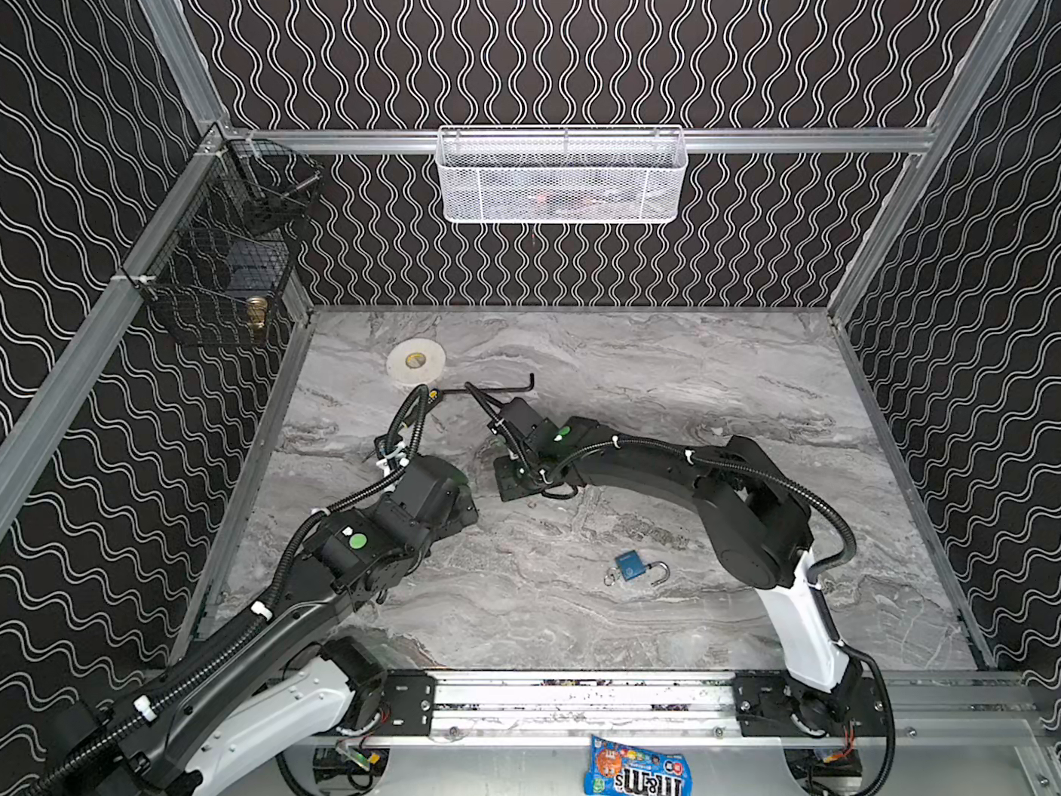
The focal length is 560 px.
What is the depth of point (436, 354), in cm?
114.3
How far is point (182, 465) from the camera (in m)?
0.859
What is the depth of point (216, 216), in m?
0.950
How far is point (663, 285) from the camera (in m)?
1.220
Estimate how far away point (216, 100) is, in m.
0.895
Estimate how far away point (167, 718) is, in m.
0.414
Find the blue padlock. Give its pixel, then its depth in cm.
(630, 565), 87.4 cm
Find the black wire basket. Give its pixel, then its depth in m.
(218, 268), 0.956 m
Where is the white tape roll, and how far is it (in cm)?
(413, 361), 112.9 cm
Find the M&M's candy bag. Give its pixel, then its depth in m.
(613, 768), 0.701 m
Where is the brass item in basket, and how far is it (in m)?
(256, 305), 0.826 m
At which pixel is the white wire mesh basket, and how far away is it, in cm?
(556, 175), 61.5 cm
